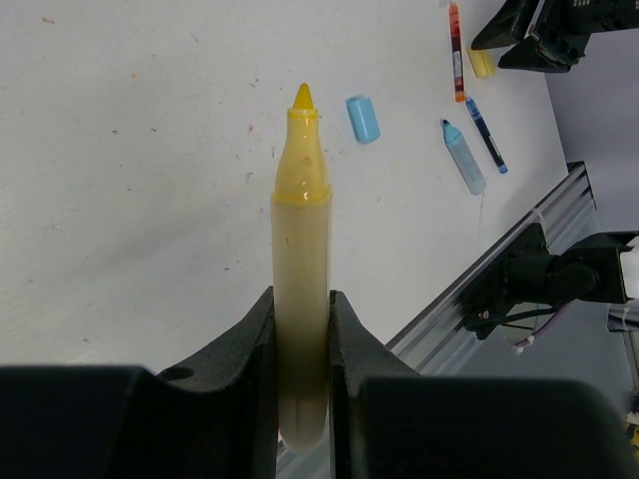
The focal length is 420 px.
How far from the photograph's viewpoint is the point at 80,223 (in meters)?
0.275

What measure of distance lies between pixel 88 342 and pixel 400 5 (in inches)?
17.19

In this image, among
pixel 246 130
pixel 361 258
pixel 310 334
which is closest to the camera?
pixel 310 334

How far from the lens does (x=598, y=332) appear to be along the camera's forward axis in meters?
0.720

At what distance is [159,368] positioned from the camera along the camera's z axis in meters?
0.303

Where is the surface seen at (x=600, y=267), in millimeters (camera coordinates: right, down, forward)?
(296, 29, 429)

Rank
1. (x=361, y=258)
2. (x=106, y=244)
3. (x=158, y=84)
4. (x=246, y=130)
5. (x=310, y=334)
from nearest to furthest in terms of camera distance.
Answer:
(x=310, y=334) → (x=106, y=244) → (x=158, y=84) → (x=246, y=130) → (x=361, y=258)

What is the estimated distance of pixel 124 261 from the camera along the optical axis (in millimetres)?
290

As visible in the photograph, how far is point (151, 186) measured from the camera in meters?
0.301

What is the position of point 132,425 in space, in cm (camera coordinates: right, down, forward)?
(-1.5, 1.5, 3.2)

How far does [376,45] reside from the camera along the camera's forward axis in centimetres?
42.7

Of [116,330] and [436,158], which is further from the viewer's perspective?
[436,158]

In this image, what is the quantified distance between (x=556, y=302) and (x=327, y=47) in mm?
377

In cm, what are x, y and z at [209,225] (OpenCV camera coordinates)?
(-8.5, -1.1, 32.5)

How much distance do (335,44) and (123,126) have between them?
0.705 feet

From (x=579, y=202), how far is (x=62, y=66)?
0.726 m

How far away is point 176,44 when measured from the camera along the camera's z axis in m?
0.313

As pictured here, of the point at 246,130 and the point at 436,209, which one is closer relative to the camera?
the point at 246,130

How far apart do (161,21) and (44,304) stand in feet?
0.701

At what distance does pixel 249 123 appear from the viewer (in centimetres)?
34.6

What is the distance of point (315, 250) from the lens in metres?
0.104

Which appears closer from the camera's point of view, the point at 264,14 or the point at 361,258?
the point at 264,14
